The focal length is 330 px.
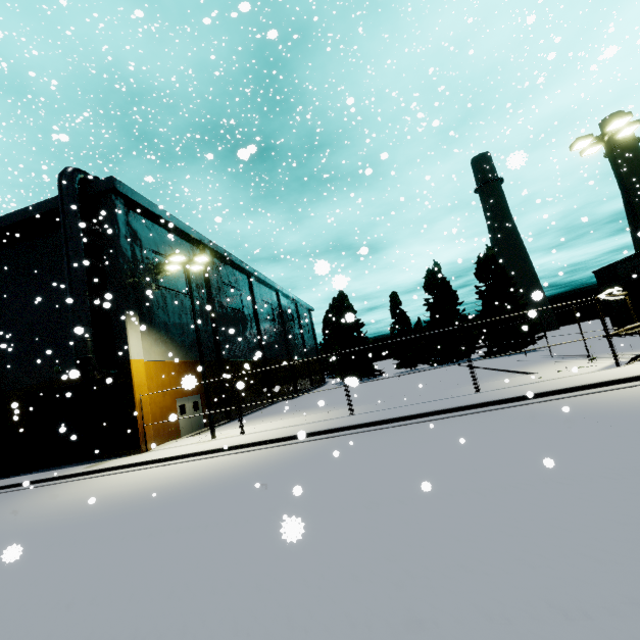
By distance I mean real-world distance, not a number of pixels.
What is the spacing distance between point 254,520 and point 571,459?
6064mm

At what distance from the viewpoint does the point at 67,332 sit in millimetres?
19363

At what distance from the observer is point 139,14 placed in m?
6.55

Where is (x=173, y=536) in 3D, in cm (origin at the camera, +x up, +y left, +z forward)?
(-421, 286, 629)

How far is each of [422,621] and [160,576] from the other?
156 inches

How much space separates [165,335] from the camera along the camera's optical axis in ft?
71.5

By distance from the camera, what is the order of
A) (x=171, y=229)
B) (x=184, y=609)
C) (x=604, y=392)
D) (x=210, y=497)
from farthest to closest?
(x=171, y=229) → (x=604, y=392) → (x=210, y=497) → (x=184, y=609)

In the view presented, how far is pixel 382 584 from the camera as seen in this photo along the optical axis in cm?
373

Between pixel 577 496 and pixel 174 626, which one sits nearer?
pixel 174 626

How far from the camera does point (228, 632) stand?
3.47 m

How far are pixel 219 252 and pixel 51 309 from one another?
46.2 ft

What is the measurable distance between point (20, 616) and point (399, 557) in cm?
546

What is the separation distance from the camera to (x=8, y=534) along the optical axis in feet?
28.3

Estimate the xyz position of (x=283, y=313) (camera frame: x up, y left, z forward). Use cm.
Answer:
(83, 545, 4804)

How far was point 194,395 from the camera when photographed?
2354 centimetres

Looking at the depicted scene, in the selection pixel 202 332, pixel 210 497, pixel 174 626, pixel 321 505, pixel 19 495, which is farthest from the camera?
pixel 202 332

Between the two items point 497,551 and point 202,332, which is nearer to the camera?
point 497,551

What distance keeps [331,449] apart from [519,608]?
7.89m

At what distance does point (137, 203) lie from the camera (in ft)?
68.2

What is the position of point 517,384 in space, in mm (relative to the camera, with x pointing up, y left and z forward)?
(-2837, -8610, 14319)

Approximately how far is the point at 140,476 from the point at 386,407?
10647 mm

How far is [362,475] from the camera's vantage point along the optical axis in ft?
24.7

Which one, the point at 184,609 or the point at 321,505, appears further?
the point at 321,505
